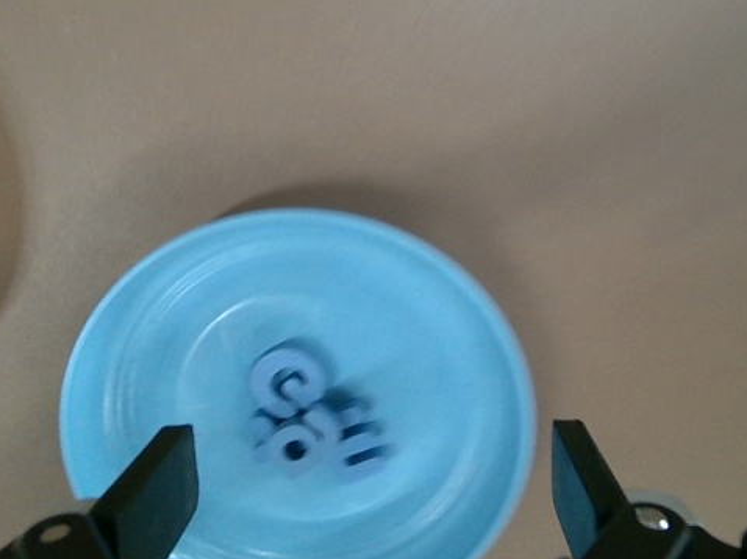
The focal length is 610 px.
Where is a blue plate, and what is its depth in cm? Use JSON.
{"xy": [144, 320], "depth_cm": 24.9}
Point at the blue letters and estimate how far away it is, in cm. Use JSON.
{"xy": [308, 413], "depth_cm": 26.1}
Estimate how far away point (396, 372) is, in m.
0.27
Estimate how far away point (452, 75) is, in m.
0.25
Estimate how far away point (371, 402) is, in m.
0.27
